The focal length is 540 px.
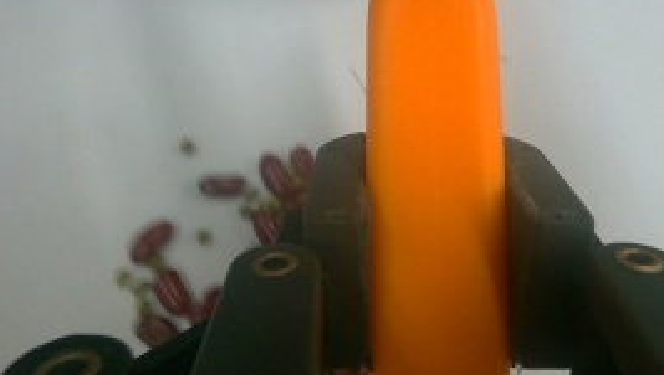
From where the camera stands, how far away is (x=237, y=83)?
0.668 feet

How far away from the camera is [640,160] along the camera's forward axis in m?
0.236

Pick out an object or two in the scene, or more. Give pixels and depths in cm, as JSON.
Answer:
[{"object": "handle", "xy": [436, 137], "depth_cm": 7.0}]

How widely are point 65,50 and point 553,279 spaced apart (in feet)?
0.600

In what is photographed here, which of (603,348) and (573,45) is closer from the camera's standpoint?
(603,348)

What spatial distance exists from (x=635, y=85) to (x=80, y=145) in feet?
0.784

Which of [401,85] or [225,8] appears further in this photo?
[225,8]

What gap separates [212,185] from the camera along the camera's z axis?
0.628ft

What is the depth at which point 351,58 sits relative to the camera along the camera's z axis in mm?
217

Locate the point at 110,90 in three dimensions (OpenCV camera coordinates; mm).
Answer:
(-75, -33, 193)

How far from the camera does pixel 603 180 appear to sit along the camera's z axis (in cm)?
22.9

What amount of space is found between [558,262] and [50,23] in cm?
19.1

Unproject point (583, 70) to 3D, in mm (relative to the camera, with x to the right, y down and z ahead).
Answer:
(117, -55, 242)

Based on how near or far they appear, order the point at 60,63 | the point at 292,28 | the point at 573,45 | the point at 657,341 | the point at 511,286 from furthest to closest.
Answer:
1. the point at 573,45
2. the point at 292,28
3. the point at 60,63
4. the point at 511,286
5. the point at 657,341

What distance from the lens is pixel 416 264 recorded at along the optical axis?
6.9 cm

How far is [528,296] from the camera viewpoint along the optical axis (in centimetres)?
6.7

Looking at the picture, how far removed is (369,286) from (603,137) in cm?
20.6

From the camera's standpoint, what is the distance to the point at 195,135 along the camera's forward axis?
0.195 metres
